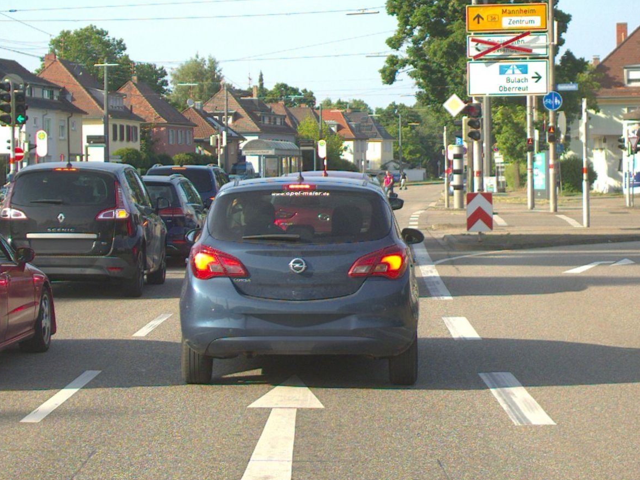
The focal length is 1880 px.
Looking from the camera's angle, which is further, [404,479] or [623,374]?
[623,374]

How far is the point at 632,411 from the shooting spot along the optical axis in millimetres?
12204

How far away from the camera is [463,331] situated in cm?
1806

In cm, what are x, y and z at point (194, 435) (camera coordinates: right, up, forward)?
(-72, -112, 1086)

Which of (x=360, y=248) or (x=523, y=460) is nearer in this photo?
(x=523, y=460)

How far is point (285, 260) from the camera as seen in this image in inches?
506

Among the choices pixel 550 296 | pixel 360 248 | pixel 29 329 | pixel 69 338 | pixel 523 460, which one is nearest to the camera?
pixel 523 460

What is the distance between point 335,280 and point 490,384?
158 centimetres

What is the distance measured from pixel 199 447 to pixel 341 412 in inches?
66.7

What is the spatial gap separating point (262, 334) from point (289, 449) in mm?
2557

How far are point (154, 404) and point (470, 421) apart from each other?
211cm

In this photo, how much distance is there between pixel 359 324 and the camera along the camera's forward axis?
42.1 ft

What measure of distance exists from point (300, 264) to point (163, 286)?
38.9ft

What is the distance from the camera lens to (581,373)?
47.2 feet

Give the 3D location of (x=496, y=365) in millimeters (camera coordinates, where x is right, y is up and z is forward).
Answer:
(1403, -990, 14944)

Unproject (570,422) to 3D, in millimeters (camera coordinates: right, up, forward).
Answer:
(1534, -1113, 11561)

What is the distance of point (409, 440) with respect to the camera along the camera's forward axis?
10758 millimetres

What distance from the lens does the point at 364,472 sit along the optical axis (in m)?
9.53

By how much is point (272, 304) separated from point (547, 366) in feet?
9.78

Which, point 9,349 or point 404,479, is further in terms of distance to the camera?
point 9,349

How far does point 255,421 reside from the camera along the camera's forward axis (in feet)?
37.5

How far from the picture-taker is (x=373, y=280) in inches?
505

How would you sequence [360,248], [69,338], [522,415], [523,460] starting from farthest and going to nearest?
[69,338]
[360,248]
[522,415]
[523,460]
